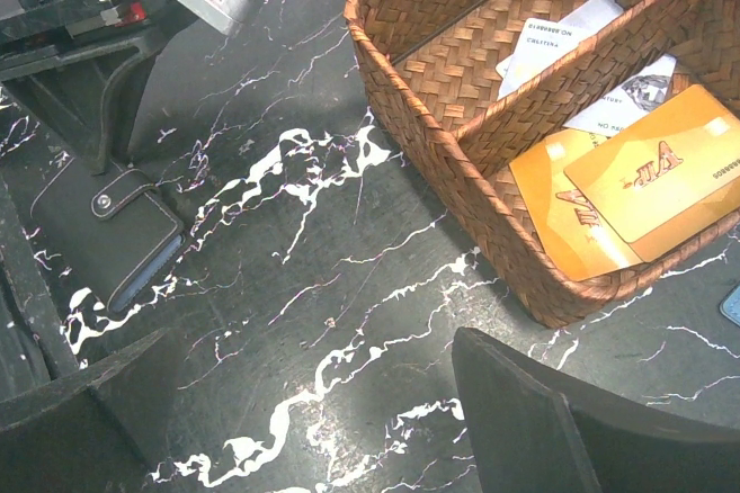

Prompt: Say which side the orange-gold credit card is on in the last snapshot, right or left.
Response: right

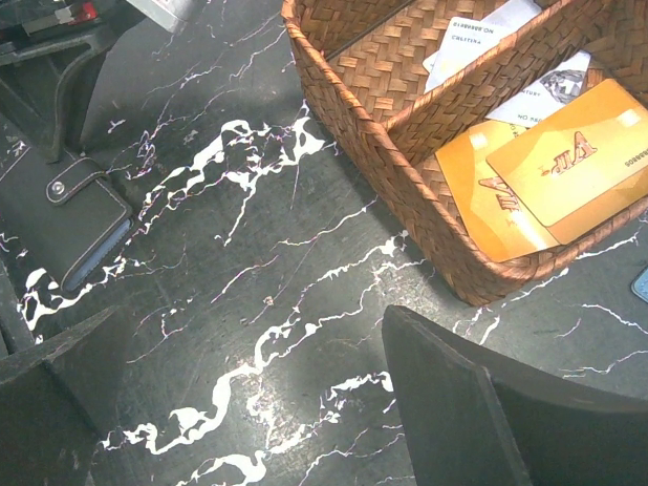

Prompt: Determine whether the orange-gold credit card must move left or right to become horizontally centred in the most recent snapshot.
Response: left

